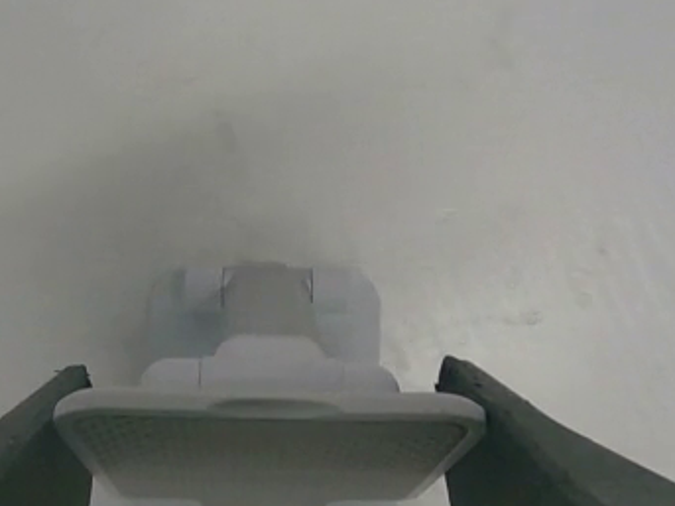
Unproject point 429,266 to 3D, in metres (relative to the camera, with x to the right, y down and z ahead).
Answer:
(0.027, 0.004, 0.229)

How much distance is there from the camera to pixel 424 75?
0.23m

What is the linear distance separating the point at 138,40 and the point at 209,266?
0.233 feet

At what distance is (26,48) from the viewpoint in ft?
0.74

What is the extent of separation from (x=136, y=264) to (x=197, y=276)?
2.3 centimetres

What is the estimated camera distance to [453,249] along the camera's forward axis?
230 mm

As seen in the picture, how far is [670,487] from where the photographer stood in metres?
0.09

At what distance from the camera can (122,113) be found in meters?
0.23

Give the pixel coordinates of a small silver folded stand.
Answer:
(268, 447)

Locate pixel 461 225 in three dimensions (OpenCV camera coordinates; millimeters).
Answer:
(36, -8, 231)

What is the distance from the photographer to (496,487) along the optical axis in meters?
0.11

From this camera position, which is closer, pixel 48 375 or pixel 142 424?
pixel 142 424

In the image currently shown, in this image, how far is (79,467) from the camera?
0.12m

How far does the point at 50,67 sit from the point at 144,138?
0.117 ft

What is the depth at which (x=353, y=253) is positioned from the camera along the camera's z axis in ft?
0.75

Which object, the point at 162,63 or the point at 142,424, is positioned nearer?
the point at 142,424

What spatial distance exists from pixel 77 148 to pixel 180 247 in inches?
1.66

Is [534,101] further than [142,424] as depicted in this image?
Yes
